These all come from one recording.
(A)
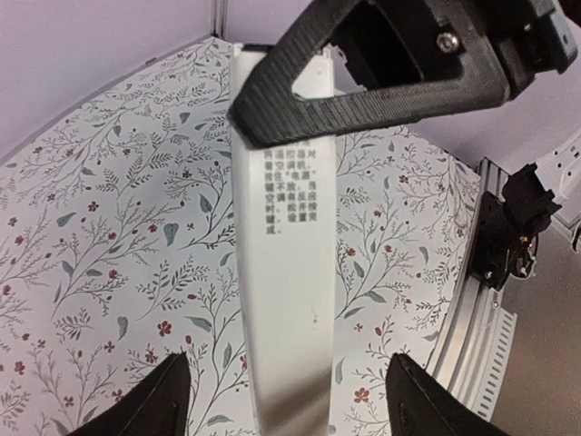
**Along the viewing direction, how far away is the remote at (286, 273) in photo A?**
roughly 3.5 in

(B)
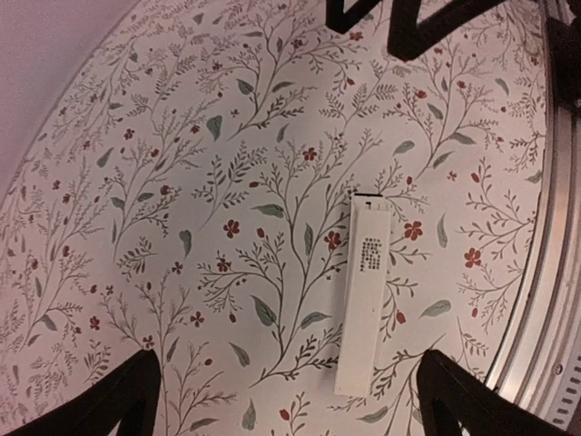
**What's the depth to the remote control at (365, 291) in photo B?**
roughly 9.0 in

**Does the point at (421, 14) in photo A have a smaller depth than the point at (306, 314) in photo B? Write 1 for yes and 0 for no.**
1

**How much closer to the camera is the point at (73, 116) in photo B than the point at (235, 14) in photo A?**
11.1 in

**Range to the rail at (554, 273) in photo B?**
roughly 8.8 in

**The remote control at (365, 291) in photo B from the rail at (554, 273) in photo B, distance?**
roughly 7.9 in

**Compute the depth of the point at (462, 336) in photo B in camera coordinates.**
roughly 8.9 in

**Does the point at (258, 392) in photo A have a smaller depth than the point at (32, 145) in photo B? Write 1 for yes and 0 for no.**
1

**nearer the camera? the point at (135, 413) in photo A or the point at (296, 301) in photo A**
the point at (135, 413) in photo A

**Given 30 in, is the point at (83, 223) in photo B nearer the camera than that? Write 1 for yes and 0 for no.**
1

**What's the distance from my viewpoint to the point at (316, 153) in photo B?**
roughly 11.8 in

